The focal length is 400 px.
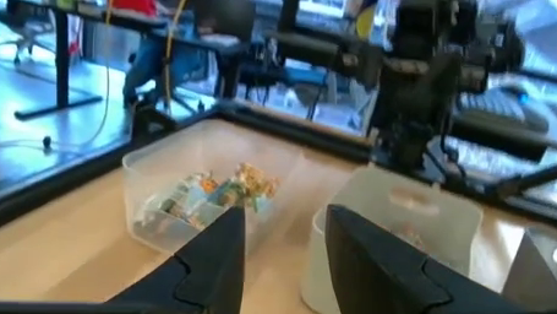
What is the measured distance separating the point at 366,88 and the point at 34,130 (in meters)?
2.59

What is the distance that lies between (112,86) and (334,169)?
3.18m

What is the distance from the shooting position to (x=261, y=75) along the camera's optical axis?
2.52m

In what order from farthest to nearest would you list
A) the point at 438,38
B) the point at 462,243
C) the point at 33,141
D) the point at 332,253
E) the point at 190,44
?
1. the point at 33,141
2. the point at 190,44
3. the point at 438,38
4. the point at 462,243
5. the point at 332,253

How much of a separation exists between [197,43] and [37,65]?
2.50m

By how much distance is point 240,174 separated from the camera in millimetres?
490

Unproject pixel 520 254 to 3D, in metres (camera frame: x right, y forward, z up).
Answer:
(0.243, 0.426, -0.098)

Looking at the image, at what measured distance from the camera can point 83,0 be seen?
2.18 m

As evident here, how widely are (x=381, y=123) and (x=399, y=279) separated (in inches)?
26.96

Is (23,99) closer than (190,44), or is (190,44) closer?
(190,44)

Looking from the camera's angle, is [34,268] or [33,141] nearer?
[34,268]

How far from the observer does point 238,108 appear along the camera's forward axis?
803 mm

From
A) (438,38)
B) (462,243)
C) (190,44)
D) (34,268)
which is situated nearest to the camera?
(34,268)

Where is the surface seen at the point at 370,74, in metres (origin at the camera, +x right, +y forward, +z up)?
(0.115, 0.519, 0.106)

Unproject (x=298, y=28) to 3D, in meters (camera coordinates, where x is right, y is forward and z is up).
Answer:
(0.050, 1.088, 0.349)

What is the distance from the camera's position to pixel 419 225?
0.49 meters

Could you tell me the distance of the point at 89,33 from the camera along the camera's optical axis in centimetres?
339.9

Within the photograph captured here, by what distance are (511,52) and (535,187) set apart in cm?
23.3

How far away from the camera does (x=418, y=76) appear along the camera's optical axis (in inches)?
20.53

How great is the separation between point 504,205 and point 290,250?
0.42 metres

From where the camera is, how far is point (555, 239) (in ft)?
1.45

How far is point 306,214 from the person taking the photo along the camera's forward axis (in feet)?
1.73

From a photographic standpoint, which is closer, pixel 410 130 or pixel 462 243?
pixel 462 243
